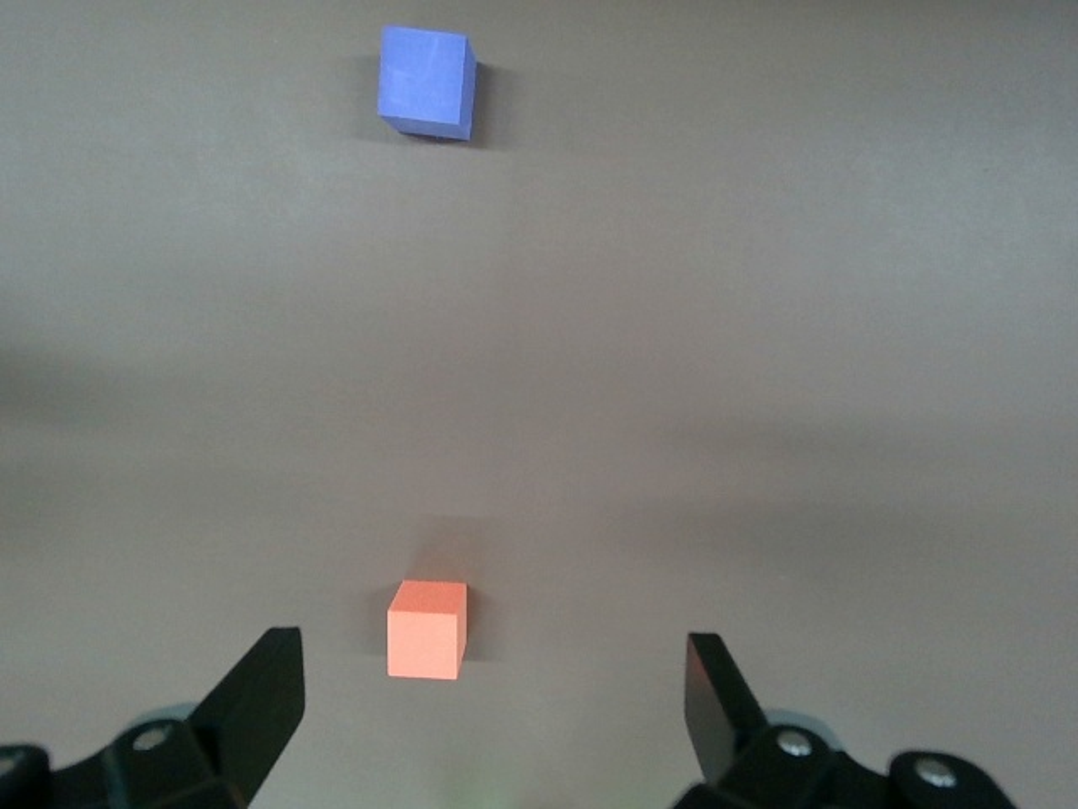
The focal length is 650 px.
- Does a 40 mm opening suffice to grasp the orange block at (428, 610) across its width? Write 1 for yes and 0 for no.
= 0
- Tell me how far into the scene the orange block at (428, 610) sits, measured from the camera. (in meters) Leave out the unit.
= 0.565
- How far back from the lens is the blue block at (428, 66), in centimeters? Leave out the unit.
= 45.9
